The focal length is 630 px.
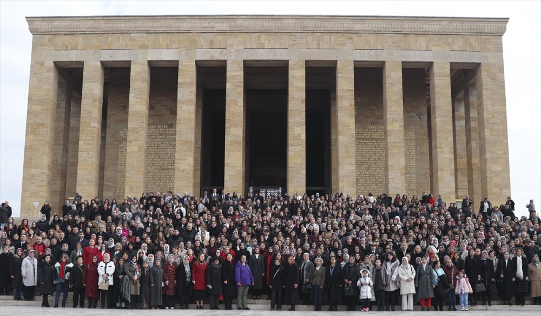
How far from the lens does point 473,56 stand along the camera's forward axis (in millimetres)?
29719

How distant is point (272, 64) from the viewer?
30109 millimetres

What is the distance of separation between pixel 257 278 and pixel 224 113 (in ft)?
72.4

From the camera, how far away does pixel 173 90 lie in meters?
32.9

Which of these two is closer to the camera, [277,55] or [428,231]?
[428,231]

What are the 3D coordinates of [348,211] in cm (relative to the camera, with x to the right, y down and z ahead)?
(268, 185, 2148)

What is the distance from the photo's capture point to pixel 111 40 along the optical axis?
29922 millimetres

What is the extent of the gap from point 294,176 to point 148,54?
29.6 feet

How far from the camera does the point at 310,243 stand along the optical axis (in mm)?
17797

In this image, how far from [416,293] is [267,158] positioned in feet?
91.0

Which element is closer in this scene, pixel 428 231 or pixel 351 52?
pixel 428 231

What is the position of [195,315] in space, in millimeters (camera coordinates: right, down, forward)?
(-1481, 3094, 12289)

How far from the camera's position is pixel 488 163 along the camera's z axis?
28.7 metres

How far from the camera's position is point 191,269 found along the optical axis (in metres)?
15.8

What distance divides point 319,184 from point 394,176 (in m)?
8.92

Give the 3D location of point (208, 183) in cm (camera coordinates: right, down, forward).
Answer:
(-345, 143, 3494)

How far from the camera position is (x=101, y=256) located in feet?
52.9

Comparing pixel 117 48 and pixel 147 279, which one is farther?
pixel 117 48

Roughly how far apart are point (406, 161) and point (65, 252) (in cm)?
1937

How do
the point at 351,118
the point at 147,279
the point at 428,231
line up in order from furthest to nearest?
the point at 351,118, the point at 428,231, the point at 147,279

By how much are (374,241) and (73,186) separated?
1992 cm

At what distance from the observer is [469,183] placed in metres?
32.0

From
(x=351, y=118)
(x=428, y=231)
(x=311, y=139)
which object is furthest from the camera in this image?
(x=311, y=139)
